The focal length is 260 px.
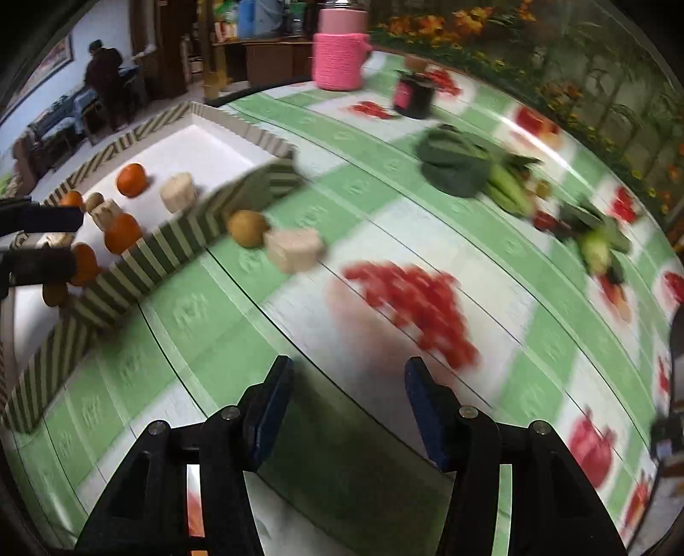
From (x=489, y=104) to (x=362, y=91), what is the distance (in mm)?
211

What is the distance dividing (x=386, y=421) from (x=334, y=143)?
23.9 cm

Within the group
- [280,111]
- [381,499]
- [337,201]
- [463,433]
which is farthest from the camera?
[280,111]

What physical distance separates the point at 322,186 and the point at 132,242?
0.15 m

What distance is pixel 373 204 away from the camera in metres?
0.19

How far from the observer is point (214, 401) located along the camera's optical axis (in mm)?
111

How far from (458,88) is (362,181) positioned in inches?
13.20

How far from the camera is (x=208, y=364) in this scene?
0.12 metres

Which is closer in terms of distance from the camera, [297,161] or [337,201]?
[337,201]

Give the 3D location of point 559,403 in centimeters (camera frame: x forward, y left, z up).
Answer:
(12.6, -14.5, -7.6)

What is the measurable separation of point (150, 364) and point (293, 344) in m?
0.09

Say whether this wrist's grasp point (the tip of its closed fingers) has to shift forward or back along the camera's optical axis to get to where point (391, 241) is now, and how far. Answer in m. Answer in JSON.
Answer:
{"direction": "forward", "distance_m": 0.042}

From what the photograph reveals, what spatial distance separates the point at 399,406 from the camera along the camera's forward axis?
0.12 meters

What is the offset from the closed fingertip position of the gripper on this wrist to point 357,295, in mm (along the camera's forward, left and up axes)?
(20, -4, 36)

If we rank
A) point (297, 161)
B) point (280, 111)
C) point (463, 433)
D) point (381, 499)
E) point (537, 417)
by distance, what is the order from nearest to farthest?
1. point (463, 433)
2. point (381, 499)
3. point (537, 417)
4. point (297, 161)
5. point (280, 111)

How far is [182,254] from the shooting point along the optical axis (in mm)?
137

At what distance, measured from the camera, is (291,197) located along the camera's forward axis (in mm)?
183

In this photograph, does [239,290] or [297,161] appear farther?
[297,161]

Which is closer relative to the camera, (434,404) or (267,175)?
(434,404)

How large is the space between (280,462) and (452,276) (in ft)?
0.49

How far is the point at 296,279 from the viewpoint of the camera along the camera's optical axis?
0.492ft

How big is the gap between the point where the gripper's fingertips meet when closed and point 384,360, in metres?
0.02

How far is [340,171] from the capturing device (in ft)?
0.67

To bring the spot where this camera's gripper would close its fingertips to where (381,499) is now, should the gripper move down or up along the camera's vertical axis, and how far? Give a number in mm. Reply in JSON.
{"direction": "down", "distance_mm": 62}

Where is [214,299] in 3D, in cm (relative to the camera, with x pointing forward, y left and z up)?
(13.8, 7.8, -0.3)

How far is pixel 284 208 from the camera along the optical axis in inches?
6.97

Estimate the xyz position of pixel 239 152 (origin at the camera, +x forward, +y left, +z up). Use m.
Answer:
(0.199, 0.100, 0.128)
